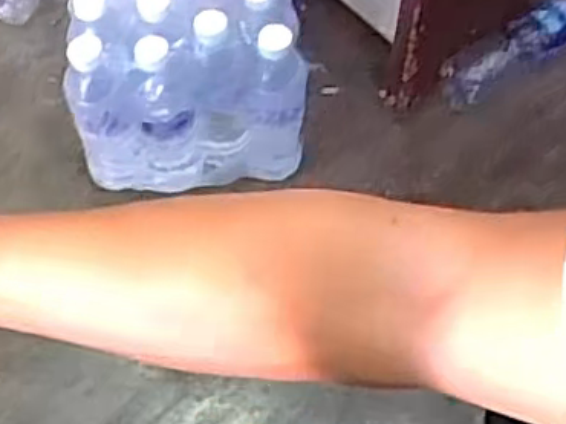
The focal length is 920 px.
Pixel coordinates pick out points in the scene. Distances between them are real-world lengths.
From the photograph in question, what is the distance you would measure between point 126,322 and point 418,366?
13.8 cm

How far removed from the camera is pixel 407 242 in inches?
15.60

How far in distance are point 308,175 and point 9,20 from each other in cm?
42.9

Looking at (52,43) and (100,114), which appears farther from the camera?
(52,43)

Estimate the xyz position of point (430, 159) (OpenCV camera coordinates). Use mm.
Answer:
(169, -60, 1062)

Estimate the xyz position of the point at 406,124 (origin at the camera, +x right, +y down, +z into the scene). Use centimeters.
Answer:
(14.1, -10.1, 106.0)

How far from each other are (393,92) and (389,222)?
64.3 cm

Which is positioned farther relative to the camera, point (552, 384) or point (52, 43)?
point (52, 43)

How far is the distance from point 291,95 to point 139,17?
17.0 cm

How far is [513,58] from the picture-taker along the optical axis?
1066 mm

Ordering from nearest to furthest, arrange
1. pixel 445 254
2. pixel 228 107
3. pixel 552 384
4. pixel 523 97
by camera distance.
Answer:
pixel 552 384 → pixel 445 254 → pixel 228 107 → pixel 523 97

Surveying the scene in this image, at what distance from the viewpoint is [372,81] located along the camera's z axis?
1123 millimetres

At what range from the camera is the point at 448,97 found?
1.058 metres

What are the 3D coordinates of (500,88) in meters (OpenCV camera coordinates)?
(0.248, -0.142, 1.053)

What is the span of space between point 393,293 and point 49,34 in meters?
0.847

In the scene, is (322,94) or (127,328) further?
(322,94)

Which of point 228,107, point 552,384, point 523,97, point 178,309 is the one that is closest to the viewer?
point 552,384

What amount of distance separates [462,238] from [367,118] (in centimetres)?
71.3

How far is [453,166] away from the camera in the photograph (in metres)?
1.061

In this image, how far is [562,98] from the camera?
107.6 centimetres

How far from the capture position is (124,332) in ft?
1.448

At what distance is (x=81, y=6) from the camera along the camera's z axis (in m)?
0.880

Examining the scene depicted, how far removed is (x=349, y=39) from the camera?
3.727 ft
